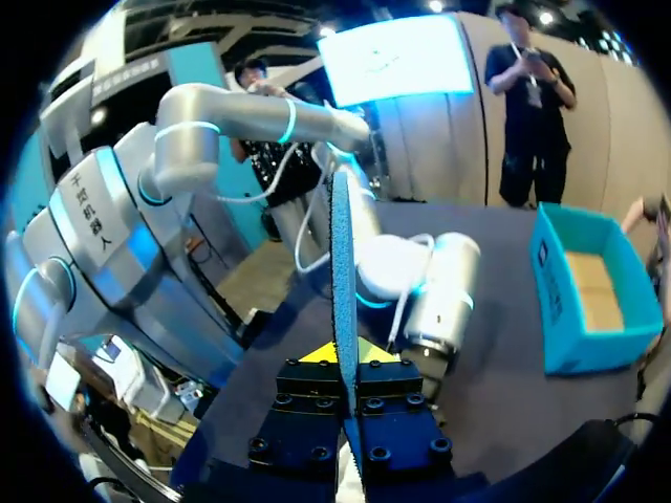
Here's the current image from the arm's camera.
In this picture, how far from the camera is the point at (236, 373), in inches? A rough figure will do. 17 inches
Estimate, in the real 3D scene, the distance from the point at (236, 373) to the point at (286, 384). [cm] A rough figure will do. 48 centimetres
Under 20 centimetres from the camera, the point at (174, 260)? No
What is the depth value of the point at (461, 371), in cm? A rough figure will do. 32 centimetres
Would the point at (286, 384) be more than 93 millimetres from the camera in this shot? No
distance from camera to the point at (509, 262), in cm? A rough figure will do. 47 centimetres
